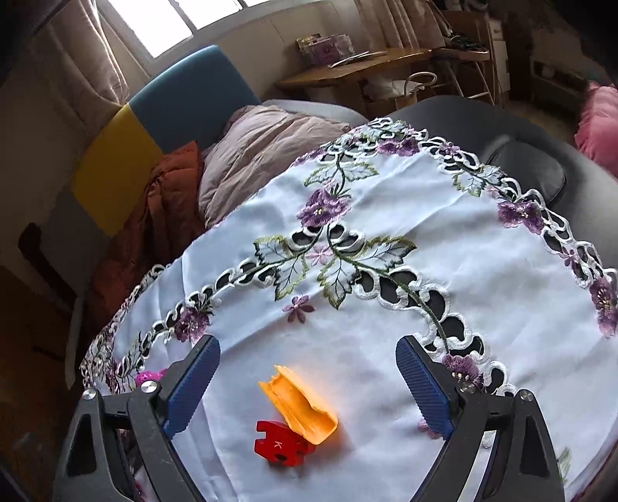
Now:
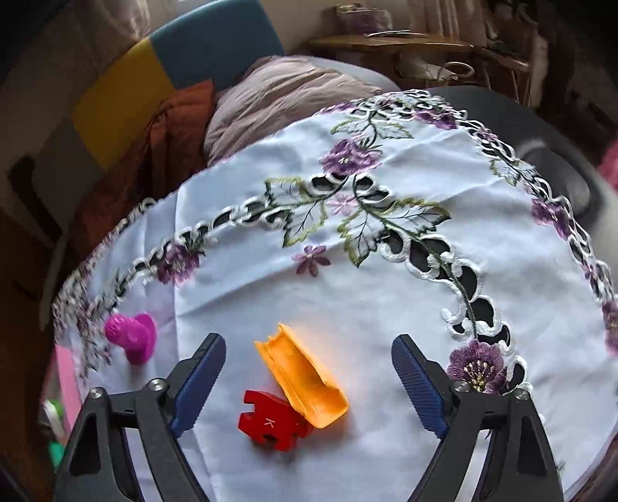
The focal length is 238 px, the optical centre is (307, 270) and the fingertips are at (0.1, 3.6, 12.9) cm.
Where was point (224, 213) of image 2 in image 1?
[224, 275]
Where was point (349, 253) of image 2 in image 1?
[328, 298]
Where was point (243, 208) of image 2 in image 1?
[238, 270]
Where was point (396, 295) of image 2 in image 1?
[372, 328]
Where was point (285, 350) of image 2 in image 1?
[285, 386]
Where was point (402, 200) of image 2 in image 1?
[370, 241]
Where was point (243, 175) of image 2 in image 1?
[236, 237]
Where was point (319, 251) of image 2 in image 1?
[303, 301]
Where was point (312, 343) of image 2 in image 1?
[304, 378]
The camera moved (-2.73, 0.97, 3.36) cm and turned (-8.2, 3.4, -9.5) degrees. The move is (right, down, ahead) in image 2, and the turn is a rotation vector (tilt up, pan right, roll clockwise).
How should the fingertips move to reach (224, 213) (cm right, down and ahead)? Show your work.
Same point in image 1: (224, 275)
Lens distortion: small
With the camera's turn undone = (224, 275) rotated by (8.2, -3.4, 9.5) degrees = (210, 225)
Parallax in x = 210 - 224 = -14 px
Pixels from centre = 210 - 307 = -97 px
Depth = (focal length * move right - pixels from centre * move ahead) / parallax = (238 * (-2.73) - (-97) * 3.36) / (-14) = (-649.74 - (-325.92)) / (-14) = -323.82 / (-14) = 23.1 cm
Right of the camera ≈ -8.6 cm
Down from the camera ≈ -5.9 cm
Offset = (right, down, depth) - fingertips = (-8.6, -5.9, 23.1) - (0.1, 3.6, 12.9) = (-8.7, -9.5, 10.2) cm
Between the fingers? no
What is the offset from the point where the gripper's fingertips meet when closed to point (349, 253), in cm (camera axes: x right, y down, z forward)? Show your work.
Same point in image 1: (328, 298)
Lens distortion: small
With the camera's turn undone = (328, 298) rotated by (8.2, -3.4, 9.5) degrees = (312, 266)
Parallax in x = 312 - 349 = -37 px
Pixels from centre = 312 - 307 = 5 px
Depth = (focal length * move right - pixels from centre * move ahead) / parallax = (238 * (-2.73) - 5 * 3.36) / (-37) = (-649.74 - 16.8) / (-37) = -666.54 / (-37) = 18.0 cm
Right of the camera = (x - centre x) * depth / focal length = (349 - 307) * 18.0 / 238 = 3.2 cm
Down from the camera = (y - centre y) * depth / focal length = (253 - 270) * 18.0 / 238 = -1.3 cm
Offset = (right, down, depth) - fingertips = (3.2, -1.3, 18.0) - (0.1, 3.6, 12.9) = (3.1, -4.9, 5.1) cm
Between the fingers? no
